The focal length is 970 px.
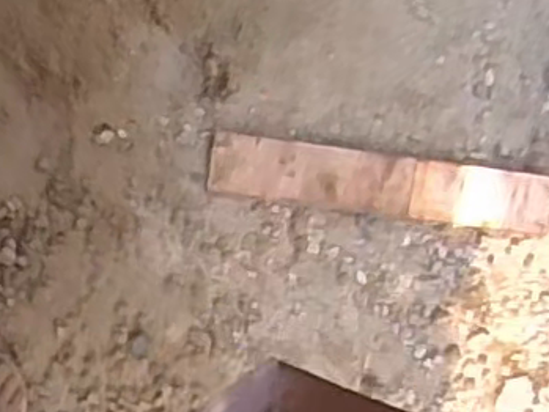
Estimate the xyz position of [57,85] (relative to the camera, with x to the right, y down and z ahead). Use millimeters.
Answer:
(-299, -165, 1328)

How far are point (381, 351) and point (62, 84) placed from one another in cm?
60.2

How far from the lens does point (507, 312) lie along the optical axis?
1.482 m

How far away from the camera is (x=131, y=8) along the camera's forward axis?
1368mm

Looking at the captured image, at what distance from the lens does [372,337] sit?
56.75 inches

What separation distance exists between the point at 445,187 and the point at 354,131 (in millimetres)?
157

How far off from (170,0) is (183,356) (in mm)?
506

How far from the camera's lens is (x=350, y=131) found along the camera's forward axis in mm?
1466

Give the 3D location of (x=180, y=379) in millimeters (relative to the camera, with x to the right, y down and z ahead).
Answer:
(-136, 249, 1370)

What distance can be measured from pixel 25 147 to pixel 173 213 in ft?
0.739

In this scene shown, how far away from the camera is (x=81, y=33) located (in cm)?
133.4

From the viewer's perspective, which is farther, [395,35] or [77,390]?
[395,35]

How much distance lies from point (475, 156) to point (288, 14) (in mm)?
351

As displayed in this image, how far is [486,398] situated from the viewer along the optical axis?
57.94 inches

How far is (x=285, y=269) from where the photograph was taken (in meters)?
1.428

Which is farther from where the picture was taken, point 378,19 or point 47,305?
point 378,19

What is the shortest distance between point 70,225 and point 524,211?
67.2 centimetres

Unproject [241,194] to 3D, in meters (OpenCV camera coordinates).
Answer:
(-0.049, -0.016, 1.399)

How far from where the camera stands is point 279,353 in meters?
1.410

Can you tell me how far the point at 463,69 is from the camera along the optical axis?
151.0 cm
